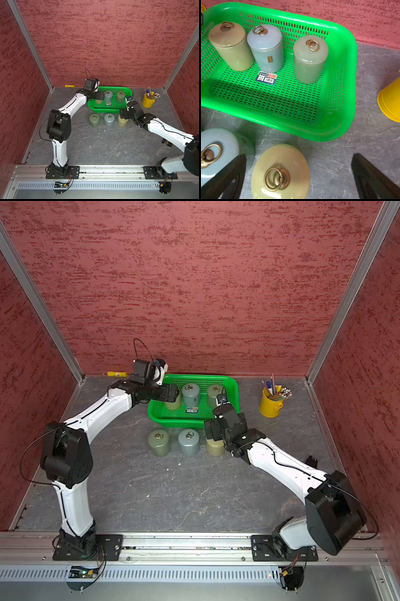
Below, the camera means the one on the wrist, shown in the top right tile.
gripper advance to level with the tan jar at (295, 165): 36 millimetres
